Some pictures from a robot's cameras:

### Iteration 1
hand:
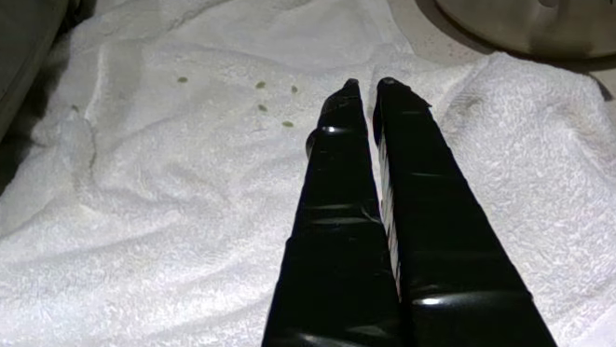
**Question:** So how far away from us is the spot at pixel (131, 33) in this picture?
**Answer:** Approximately 19.3 inches

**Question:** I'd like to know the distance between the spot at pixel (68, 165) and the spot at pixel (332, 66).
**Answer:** Approximately 8.1 inches

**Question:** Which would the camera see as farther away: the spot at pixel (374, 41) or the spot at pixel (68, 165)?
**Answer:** The spot at pixel (374, 41)


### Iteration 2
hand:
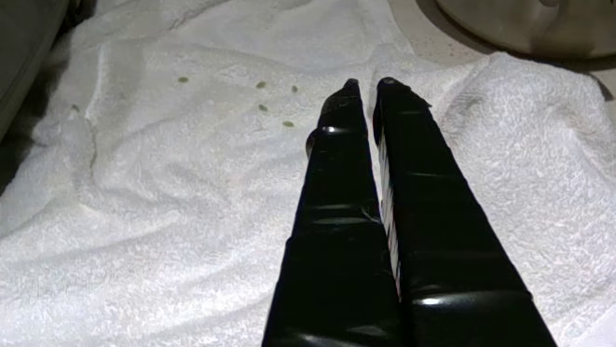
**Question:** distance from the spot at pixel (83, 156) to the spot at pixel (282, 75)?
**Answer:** Approximately 6.2 inches


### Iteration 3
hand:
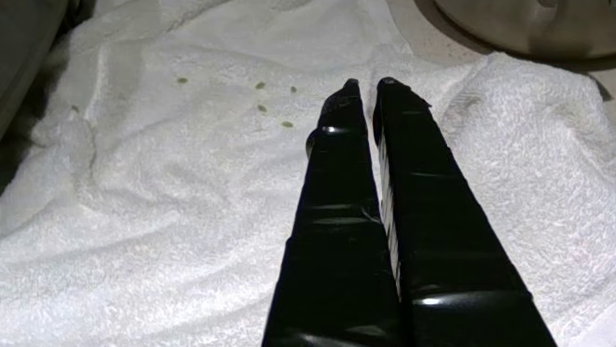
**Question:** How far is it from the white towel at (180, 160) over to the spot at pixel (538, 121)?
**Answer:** Approximately 9.1 inches

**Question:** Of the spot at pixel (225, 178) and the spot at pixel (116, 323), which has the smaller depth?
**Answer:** The spot at pixel (116, 323)


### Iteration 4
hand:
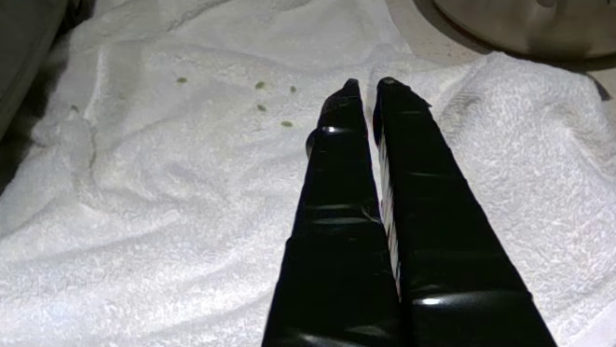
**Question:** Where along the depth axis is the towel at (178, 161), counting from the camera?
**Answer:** Approximately 16.0 inches

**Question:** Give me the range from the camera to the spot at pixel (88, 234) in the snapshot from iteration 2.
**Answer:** Approximately 14.5 inches


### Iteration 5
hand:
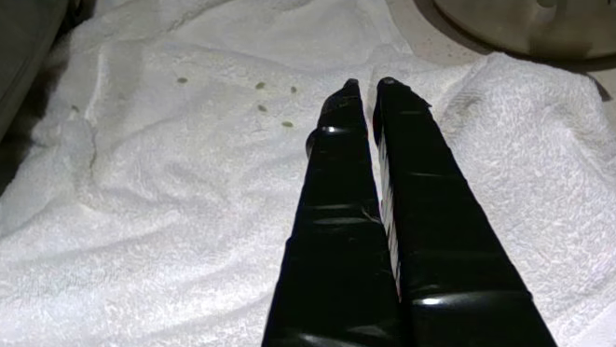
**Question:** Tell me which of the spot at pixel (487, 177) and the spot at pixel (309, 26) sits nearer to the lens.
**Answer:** The spot at pixel (487, 177)


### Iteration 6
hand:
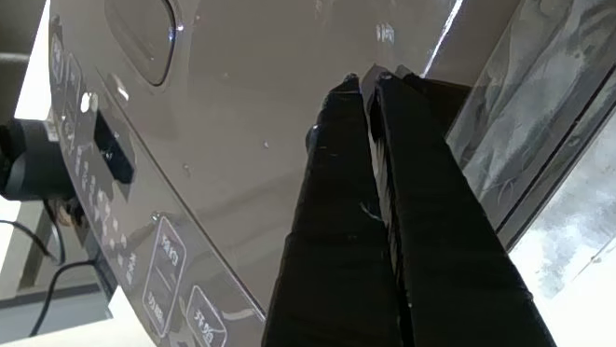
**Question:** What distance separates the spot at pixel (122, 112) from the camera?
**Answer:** Approximately 9.4 inches

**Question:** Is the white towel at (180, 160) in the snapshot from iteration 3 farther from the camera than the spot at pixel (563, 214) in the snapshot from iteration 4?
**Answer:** Yes

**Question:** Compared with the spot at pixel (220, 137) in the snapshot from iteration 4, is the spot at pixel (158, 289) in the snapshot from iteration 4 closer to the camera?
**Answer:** Yes

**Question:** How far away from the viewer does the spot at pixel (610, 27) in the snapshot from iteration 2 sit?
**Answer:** Approximately 17.3 inches

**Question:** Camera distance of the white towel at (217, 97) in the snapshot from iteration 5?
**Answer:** Approximately 17.7 inches

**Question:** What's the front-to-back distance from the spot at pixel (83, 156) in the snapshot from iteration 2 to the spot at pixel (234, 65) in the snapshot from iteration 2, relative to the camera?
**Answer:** Approximately 2.6 inches

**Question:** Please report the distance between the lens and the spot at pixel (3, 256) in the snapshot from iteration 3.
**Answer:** Approximately 14.1 inches

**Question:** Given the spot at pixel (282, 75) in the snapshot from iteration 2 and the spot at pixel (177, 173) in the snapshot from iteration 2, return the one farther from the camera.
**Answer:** The spot at pixel (282, 75) in the snapshot from iteration 2

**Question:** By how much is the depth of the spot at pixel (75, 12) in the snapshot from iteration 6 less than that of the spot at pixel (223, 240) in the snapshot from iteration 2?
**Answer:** 3.7 inches

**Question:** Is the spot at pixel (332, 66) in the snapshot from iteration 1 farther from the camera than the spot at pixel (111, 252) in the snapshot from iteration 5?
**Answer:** Yes

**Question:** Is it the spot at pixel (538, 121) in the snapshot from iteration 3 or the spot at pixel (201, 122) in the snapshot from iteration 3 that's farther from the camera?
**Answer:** The spot at pixel (201, 122) in the snapshot from iteration 3

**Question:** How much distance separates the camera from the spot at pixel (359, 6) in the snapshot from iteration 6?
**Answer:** Approximately 5.6 inches

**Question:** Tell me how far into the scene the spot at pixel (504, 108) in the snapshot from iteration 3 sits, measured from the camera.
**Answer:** Approximately 13.1 inches

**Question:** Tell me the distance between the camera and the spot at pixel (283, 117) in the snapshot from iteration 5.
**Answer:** Approximately 17.1 inches

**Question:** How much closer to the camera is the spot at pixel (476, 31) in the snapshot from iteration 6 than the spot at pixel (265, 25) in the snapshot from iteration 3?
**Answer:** 15.0 inches

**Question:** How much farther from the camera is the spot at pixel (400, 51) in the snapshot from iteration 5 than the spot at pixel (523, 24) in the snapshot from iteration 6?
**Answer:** 13.9 inches

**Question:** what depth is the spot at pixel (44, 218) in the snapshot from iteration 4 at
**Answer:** Approximately 14.8 inches

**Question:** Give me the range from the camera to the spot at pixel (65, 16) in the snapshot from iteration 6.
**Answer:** Approximately 11.1 inches

